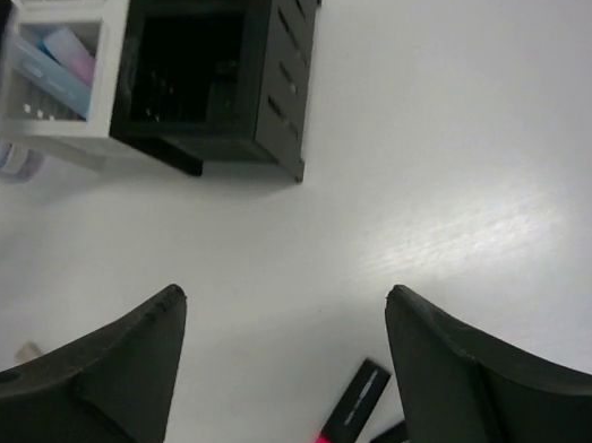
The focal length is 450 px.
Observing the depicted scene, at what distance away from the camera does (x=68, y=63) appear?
1.096ft

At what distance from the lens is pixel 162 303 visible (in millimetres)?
122

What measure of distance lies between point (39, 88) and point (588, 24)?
1.440ft

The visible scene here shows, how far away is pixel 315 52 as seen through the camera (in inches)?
16.02

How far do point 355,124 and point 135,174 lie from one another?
0.22m

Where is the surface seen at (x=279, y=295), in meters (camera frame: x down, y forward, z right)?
(0.065, 0.387, -0.015)

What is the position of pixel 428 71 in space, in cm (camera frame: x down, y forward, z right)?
(-12.8, 38.0, 11.3)

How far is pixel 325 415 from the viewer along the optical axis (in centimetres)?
36.5

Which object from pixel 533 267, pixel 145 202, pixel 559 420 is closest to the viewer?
pixel 559 420

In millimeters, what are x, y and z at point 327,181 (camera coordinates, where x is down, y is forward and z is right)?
(-35, 389, 27)

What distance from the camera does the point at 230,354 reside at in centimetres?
39.1

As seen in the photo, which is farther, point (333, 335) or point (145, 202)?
point (145, 202)

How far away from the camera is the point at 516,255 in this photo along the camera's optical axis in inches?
13.59

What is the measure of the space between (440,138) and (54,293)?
1.302 feet

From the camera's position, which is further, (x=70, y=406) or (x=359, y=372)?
(x=359, y=372)

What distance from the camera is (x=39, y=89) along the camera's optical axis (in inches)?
13.75

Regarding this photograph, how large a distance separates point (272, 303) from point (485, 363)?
31.6cm

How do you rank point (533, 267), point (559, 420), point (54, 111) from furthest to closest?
point (54, 111)
point (533, 267)
point (559, 420)

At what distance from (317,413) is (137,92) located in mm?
285

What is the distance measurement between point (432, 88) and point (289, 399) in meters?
0.29

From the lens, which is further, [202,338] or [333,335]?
[202,338]

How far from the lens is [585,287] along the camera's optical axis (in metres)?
0.33

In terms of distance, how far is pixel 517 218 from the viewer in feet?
1.14
